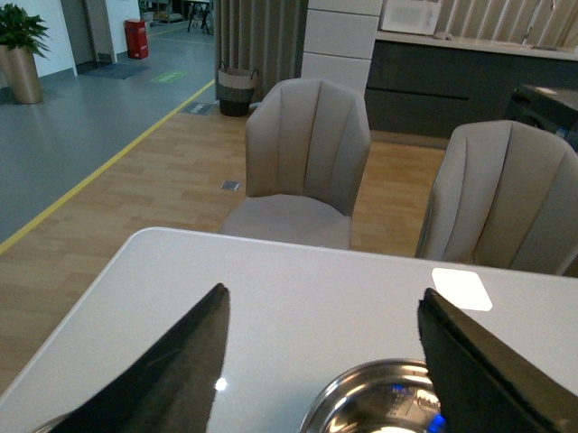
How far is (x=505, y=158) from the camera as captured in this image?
3.581 feet

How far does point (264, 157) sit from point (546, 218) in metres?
0.978

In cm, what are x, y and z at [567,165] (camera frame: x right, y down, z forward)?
(81.1, -16.3, 103.6)

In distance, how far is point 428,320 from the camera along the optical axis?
0.303 ft

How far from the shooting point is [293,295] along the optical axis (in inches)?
24.94

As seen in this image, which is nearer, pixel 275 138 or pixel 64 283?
pixel 275 138

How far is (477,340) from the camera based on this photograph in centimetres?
7.7

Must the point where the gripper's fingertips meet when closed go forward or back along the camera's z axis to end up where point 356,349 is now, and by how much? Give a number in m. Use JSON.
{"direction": "forward", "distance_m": 0.441}

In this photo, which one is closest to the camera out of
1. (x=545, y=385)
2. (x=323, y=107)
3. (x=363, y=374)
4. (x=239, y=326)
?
(x=545, y=385)

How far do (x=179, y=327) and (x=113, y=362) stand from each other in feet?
1.651

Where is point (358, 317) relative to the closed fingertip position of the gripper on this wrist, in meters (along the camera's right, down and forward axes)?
(0.109, 0.139, 0.497)

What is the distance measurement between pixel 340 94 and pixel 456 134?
45.3 centimetres

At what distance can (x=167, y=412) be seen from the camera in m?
0.062

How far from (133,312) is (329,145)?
1.018 metres

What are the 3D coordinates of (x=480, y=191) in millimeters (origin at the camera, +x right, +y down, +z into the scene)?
(587, -92, 1096)

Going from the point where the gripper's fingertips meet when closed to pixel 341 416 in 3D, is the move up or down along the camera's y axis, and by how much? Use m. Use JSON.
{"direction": "down", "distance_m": 0.158}

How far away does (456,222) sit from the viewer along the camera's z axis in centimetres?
111.7

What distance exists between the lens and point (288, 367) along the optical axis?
1.670 ft

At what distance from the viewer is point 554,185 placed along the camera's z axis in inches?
41.59

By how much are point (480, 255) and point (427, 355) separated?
4.153ft

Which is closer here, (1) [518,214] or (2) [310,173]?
(1) [518,214]

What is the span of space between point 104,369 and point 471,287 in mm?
634

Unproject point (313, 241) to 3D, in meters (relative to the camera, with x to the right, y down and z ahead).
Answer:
(0.090, 0.068, 1.267)

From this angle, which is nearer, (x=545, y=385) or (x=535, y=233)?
(x=545, y=385)

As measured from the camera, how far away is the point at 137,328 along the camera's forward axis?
54.8 centimetres

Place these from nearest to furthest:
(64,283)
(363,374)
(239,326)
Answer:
(363,374), (239,326), (64,283)

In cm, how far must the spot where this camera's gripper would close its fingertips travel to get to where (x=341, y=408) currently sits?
27.5
